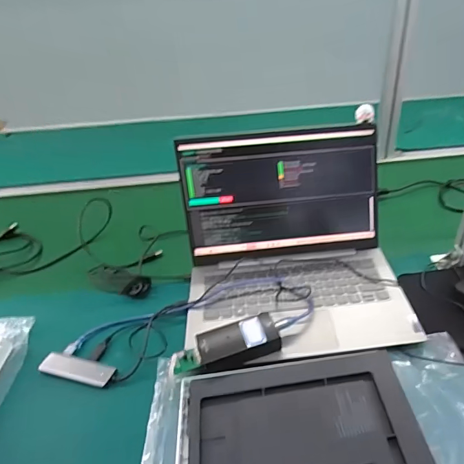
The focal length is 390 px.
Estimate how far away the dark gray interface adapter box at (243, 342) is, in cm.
49.4
